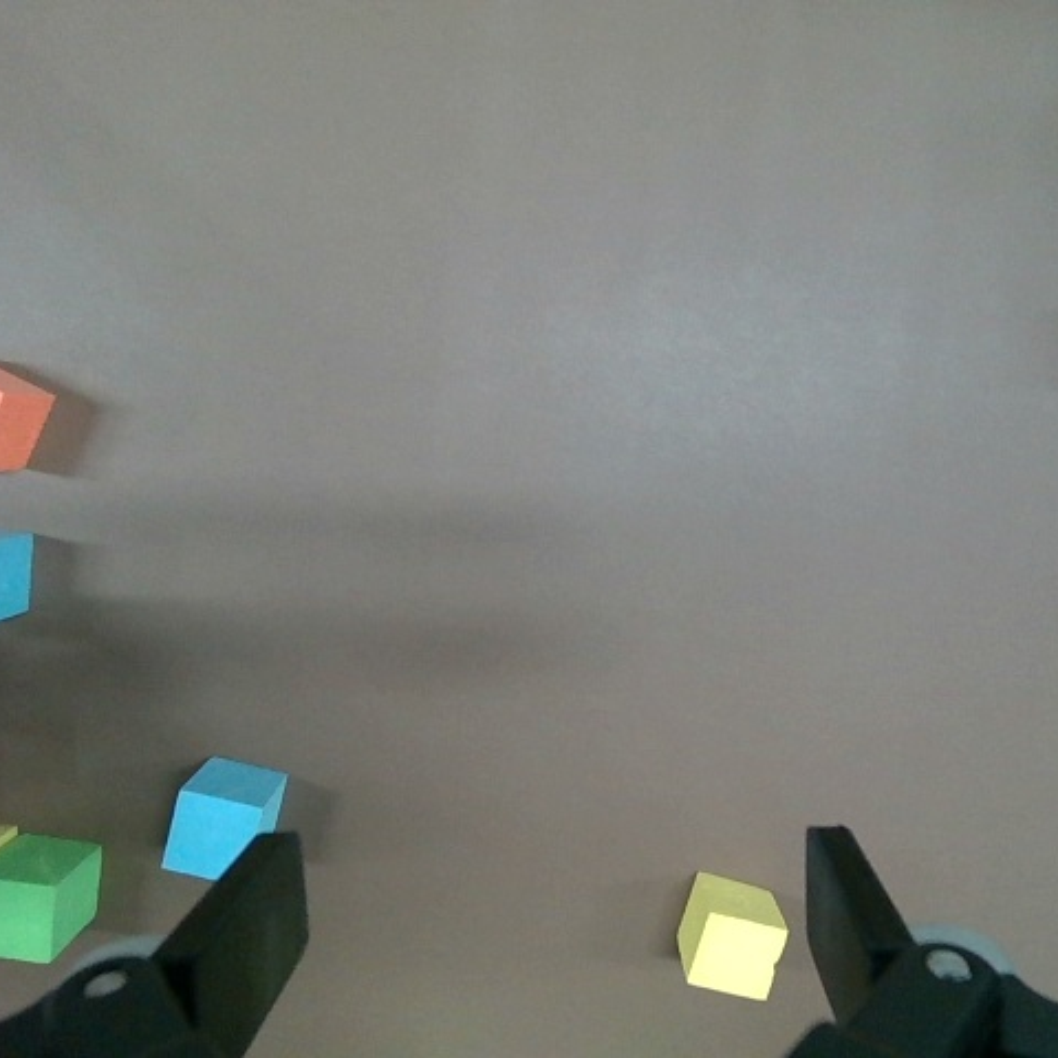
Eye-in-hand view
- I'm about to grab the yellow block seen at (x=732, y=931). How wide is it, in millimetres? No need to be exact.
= 77
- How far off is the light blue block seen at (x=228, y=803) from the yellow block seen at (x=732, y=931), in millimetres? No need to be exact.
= 373
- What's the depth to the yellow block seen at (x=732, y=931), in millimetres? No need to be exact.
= 623
